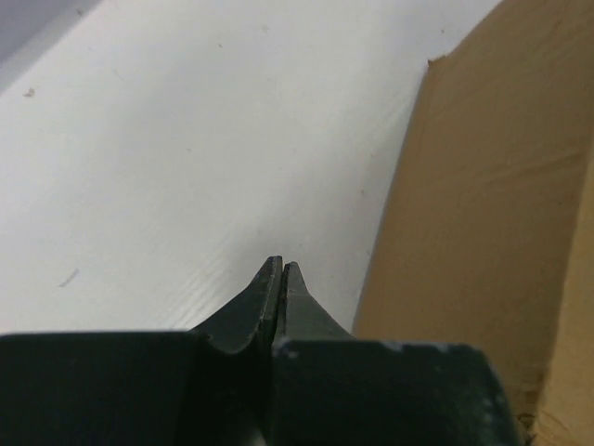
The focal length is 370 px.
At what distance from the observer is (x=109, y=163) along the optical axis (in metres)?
0.23

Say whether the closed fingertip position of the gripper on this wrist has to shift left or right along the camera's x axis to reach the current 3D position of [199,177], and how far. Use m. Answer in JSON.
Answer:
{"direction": "left", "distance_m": 0.057}

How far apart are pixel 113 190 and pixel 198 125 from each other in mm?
67

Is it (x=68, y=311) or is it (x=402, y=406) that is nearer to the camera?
(x=402, y=406)

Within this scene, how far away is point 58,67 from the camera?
0.23 metres

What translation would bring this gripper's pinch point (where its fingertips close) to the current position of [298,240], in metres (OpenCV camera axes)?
(0.007, -0.009, 0.085)

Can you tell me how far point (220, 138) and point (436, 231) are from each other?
0.480ft

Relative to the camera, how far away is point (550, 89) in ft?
0.41

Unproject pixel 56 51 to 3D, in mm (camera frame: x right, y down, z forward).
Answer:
(-157, -115, 236)

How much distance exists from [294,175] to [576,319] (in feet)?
0.57

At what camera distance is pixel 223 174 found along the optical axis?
0.772 feet

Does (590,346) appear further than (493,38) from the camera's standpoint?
No

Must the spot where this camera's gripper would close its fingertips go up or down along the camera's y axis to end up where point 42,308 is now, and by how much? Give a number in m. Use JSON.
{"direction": "down", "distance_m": 0.032}

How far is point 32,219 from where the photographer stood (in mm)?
223

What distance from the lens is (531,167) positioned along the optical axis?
0.12m

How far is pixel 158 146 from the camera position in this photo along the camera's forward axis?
234mm

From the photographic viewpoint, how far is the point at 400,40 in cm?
25.5

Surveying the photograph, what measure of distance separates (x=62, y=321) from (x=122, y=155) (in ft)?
0.35

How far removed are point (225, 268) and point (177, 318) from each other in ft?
0.14

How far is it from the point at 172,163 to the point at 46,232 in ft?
0.29

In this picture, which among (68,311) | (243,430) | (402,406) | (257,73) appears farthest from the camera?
(257,73)

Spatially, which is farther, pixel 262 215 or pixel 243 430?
pixel 262 215

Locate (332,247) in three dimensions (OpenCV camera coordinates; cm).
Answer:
(2.4, 1.3, 23.5)

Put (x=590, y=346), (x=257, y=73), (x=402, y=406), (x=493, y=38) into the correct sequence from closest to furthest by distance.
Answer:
(x=402, y=406), (x=590, y=346), (x=493, y=38), (x=257, y=73)

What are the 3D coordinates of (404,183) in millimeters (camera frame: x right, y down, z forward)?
(68, -27, 227)

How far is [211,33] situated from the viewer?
24.5 cm

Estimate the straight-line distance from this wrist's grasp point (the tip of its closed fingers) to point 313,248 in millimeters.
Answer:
87
